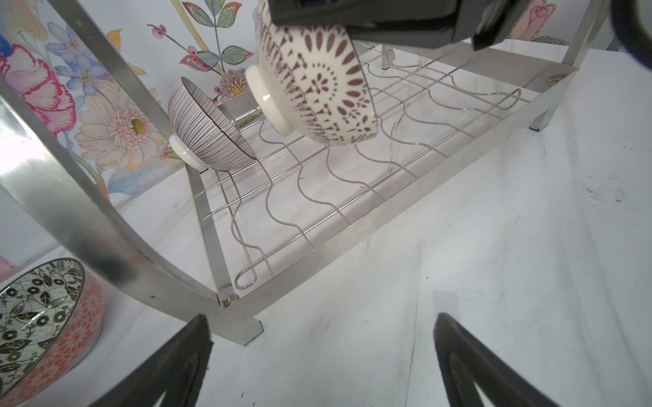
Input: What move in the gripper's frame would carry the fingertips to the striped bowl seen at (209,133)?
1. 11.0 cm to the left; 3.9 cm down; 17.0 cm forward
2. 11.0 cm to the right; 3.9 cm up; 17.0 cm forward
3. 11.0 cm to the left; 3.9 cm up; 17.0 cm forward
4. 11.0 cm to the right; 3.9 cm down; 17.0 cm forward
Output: 3. 11.0 cm to the left; 3.9 cm up; 17.0 cm forward
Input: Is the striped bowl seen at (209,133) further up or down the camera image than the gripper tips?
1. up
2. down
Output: 1. up
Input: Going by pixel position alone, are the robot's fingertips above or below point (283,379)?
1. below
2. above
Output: 2. above
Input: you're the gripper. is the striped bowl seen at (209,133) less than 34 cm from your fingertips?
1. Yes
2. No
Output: 1. Yes
